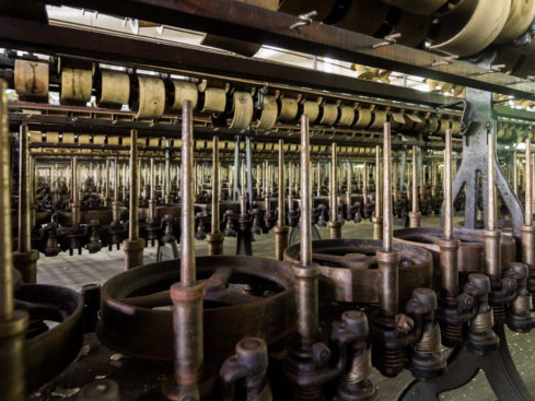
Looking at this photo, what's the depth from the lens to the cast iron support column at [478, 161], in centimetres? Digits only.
95.8
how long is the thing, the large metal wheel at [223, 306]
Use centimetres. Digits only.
22.1
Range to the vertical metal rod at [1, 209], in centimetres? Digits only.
29.1
